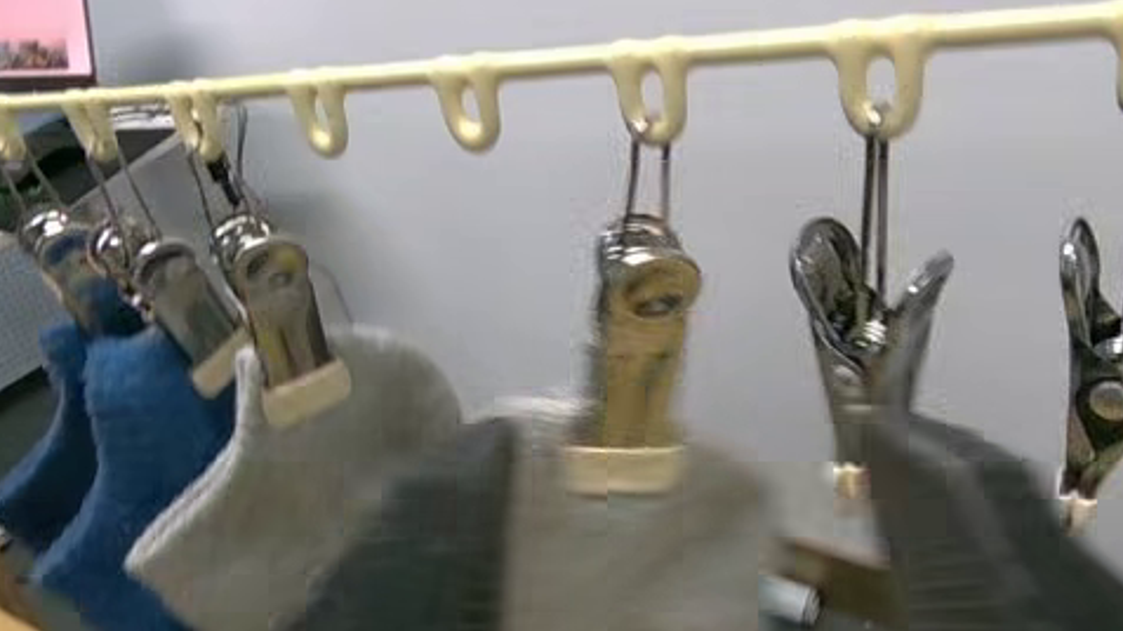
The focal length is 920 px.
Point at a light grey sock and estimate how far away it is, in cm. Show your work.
Pixel: (238, 554)
Edges: (174, 611), (390, 338)
Apparent span = sqrt((390 - 174)^2 + (611 - 338)^2) = 348 px
Actual span ≈ 9.0 cm
Distance = focal length * actual span / apparent span = 920 * 9.0 / 348 = 23.8 cm
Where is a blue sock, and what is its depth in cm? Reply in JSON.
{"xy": [161, 432], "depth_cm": 24.4}
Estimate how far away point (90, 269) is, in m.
0.239
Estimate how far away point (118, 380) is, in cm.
23.9
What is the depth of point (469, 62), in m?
0.172
